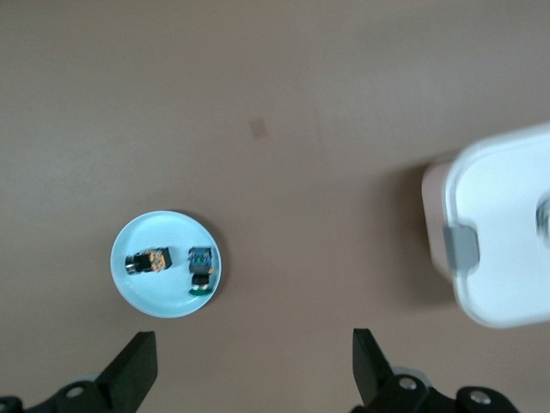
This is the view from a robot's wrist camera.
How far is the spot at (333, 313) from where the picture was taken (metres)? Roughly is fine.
approximately 0.59 m
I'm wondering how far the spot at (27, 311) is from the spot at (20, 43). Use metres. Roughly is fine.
approximately 0.45 m
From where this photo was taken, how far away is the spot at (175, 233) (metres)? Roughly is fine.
approximately 0.57 m
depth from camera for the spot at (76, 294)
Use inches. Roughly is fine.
approximately 23 in
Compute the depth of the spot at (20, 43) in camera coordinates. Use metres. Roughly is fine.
approximately 0.53 m
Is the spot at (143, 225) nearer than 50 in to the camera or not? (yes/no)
yes
